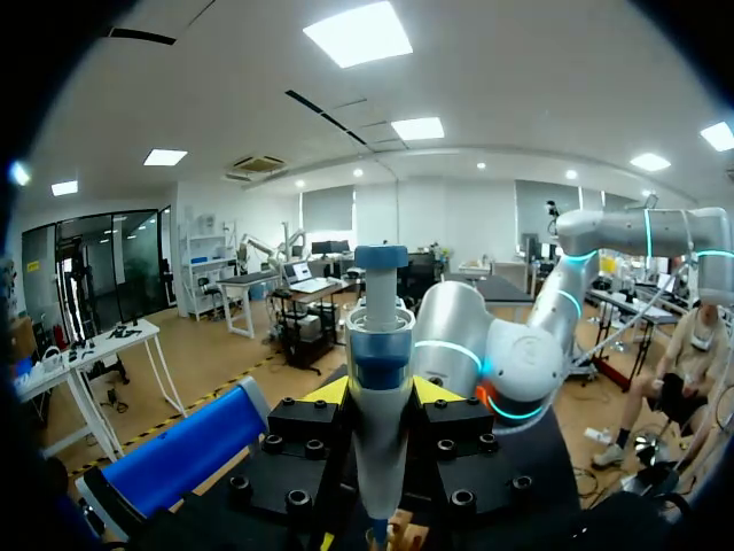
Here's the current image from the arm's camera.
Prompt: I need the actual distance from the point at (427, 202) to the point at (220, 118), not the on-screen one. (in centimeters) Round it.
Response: 426cm

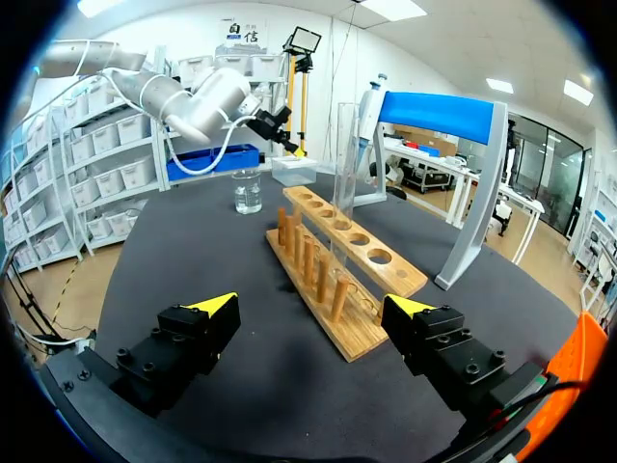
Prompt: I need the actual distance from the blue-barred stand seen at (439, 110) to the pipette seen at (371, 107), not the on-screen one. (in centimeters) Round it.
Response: 13cm

